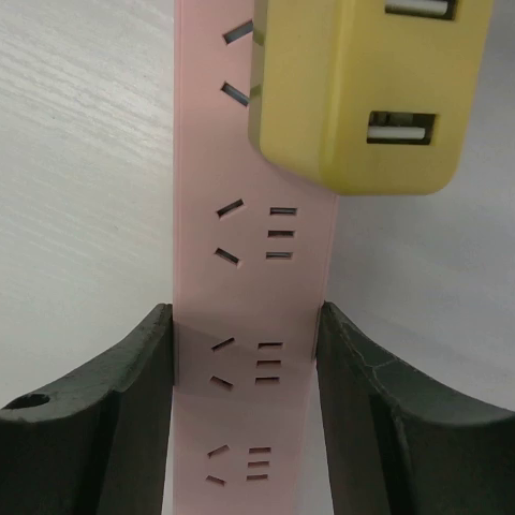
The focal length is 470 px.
With the pink plastic power strip as the reference, the plug lies to the right in the picture.
Looking at the image, the plug is positioned relative to the pink plastic power strip in this vertical direction: up.
